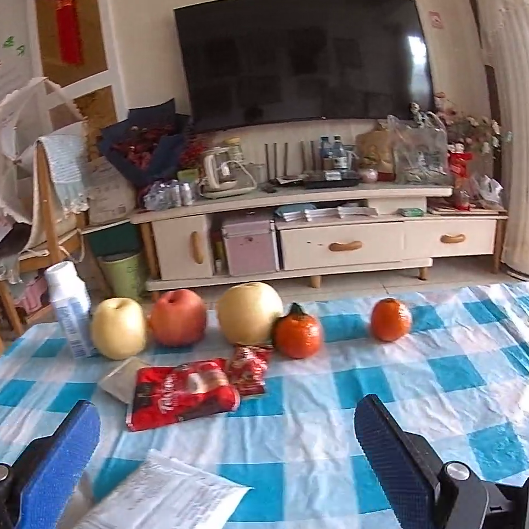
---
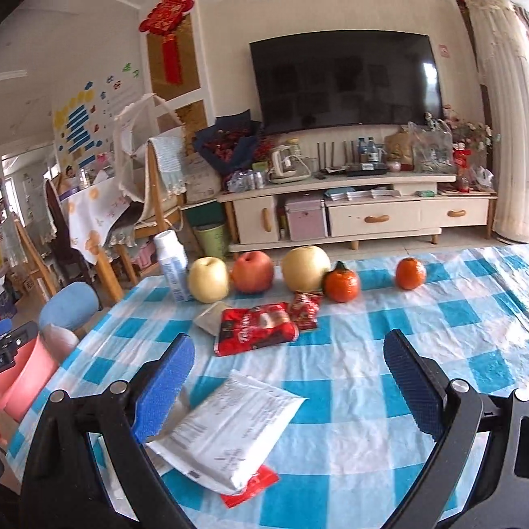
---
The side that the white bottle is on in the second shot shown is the left.
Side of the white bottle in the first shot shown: left.
